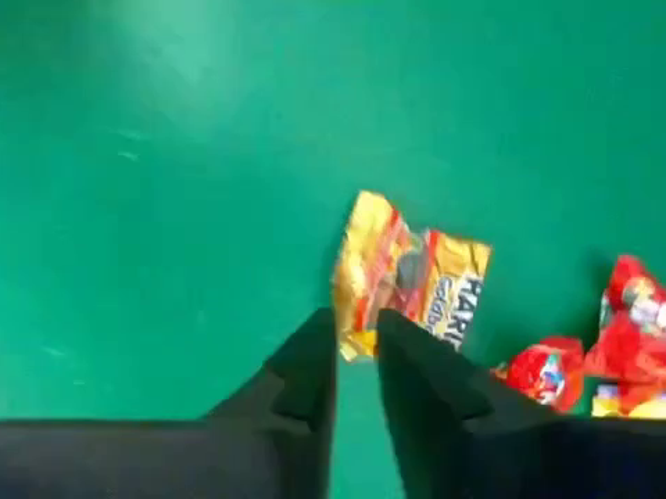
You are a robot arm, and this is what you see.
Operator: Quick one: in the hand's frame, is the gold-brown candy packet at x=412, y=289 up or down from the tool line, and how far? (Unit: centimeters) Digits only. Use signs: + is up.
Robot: -2.6
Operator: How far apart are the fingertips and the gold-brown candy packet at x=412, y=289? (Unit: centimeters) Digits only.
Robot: 9.1
